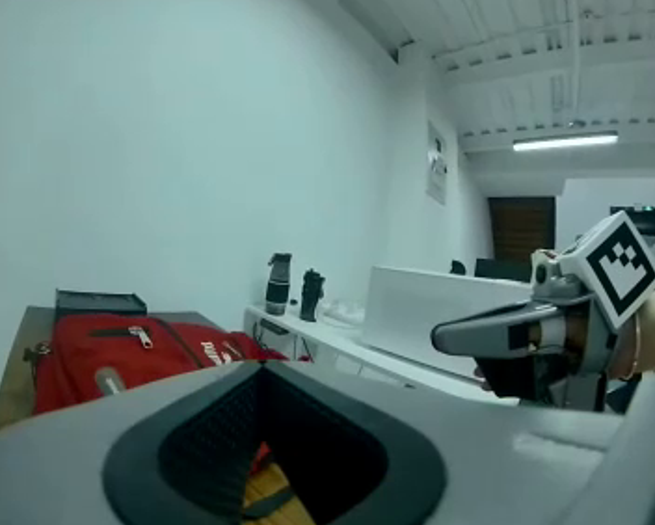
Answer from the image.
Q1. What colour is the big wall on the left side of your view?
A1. The wall is white, with a slight bluish-green tint.

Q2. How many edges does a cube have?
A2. Twelve edges

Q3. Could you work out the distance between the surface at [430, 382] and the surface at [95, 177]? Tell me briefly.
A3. Best guess: 41.9 inches.

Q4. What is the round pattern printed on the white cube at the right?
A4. It isn't round; it's a square black-and-white marker.

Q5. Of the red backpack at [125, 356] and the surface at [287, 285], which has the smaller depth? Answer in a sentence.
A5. The red backpack at [125, 356] is nearer.

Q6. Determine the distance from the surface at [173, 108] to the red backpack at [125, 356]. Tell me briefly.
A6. Best guess: 34.5 inches.

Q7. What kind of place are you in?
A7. You are indoors, in what looks like an office or workroom with desks.

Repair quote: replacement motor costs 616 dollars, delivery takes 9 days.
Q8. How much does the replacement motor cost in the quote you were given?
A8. The replacement motor costs 616 dollars.

